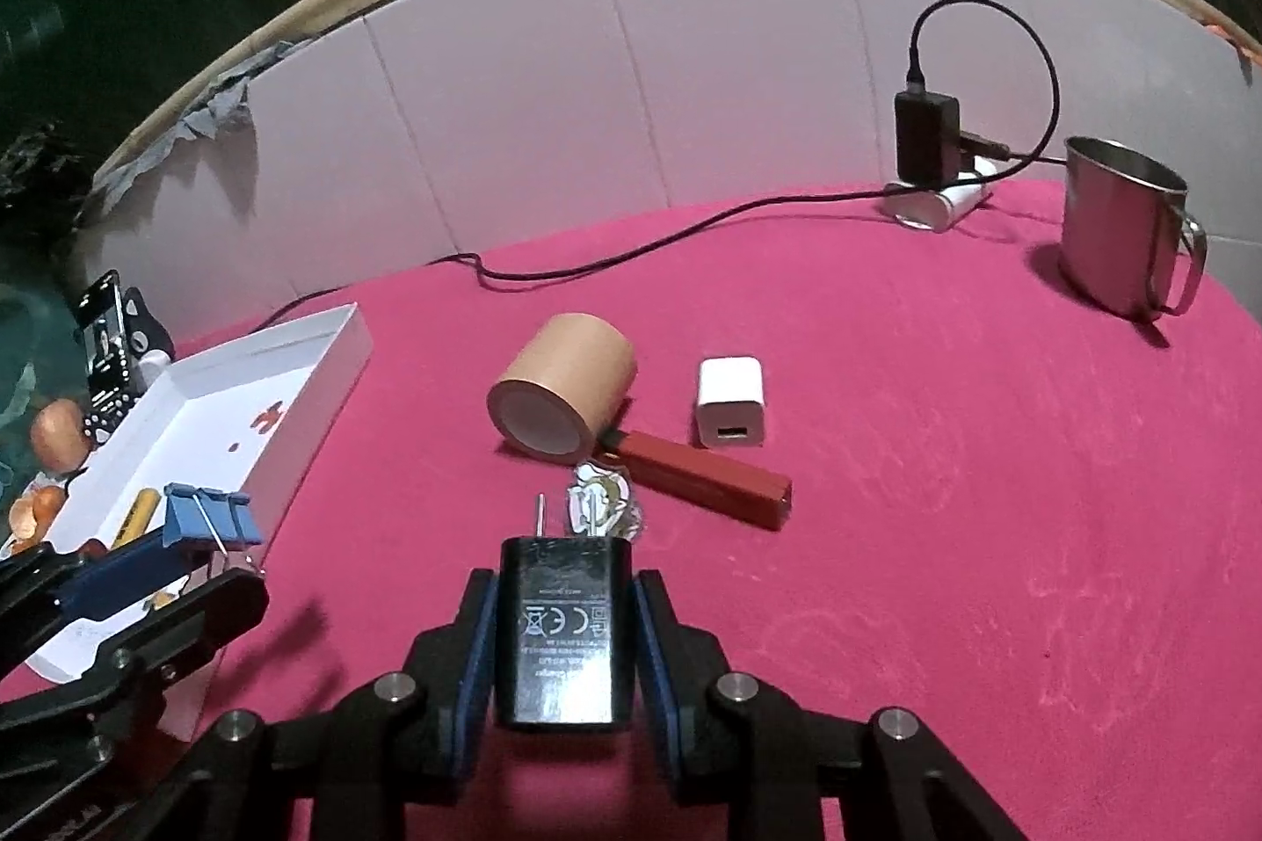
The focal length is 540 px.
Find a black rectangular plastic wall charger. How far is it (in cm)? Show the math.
Pixel: (563, 630)
Opposite edges: (496, 616), (632, 618)
Size in pixels = √((632 - 496)² + (618 - 616)²) = 136 px
Actual size ≈ 2.8 cm
Depth = focal length · actual size / size in pixels = 540 · 2.8 / 136 = 11.1 cm
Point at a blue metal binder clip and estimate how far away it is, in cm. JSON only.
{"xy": [210, 522], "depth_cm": 14.1}
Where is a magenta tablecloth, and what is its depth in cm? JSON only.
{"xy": [921, 553], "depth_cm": 15.4}
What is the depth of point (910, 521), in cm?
16.4
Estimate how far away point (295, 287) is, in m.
0.52
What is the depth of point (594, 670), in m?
0.10
